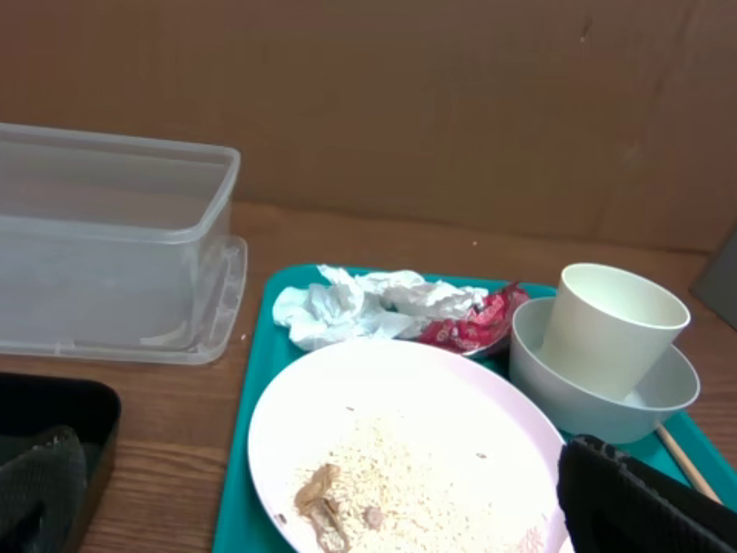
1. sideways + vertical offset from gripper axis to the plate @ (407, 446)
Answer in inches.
2 right; 6 down
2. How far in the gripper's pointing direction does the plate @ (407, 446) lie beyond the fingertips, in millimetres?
156
